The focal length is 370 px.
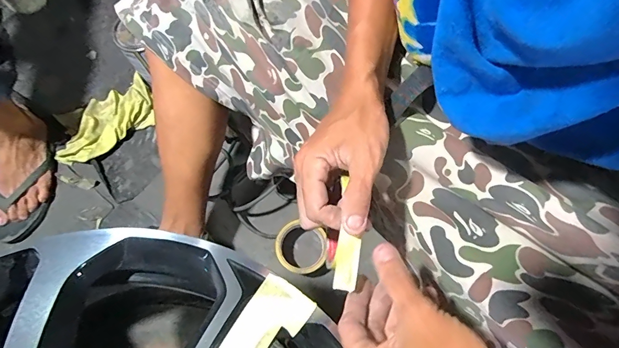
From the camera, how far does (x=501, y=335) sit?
0.958ft

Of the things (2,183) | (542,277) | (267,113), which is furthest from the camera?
(2,183)

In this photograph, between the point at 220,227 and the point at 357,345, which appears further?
the point at 220,227

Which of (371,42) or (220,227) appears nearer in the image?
(371,42)

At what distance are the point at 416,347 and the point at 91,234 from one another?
0.295 meters

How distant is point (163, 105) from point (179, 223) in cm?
19.2

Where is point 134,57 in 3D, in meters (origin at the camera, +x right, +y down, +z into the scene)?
(-0.353, -0.234, 0.736)

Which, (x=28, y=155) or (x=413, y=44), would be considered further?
(x=28, y=155)

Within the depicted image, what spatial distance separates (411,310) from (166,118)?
0.417 m

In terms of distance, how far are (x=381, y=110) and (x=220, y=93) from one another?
269mm

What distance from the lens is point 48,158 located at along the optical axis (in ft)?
2.476

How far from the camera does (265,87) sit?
0.423 m

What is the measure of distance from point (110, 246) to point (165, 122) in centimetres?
23.0

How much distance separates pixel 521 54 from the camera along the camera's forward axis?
0.196 meters

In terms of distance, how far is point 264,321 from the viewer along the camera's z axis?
0.306 m

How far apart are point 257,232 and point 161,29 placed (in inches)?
15.44

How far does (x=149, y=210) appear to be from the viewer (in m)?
0.736

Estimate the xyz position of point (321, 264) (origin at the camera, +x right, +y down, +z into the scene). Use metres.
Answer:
(0.021, 0.161, 0.646)

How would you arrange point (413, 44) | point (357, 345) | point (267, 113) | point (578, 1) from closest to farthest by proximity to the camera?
point (578, 1)
point (357, 345)
point (413, 44)
point (267, 113)

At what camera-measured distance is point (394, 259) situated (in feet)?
0.893

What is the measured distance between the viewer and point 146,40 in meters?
0.461

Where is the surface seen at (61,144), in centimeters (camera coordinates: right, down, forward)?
(-52.8, -6.3, 77.8)

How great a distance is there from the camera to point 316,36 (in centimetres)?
42.2
